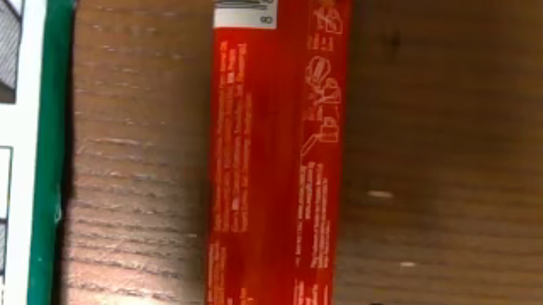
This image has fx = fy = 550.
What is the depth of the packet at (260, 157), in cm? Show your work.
True size ≈ 2.7 cm
Opposite edges: (211, 157), (338, 159)
Apparent size = √((338 - 211)² + (159 - 157)²) = 127 px
Depth = focal length · true size / apparent size = 550 · 2.7 / 127 = 11.7 cm
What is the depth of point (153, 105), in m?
0.125
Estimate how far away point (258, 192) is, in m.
0.116
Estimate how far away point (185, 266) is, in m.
0.127
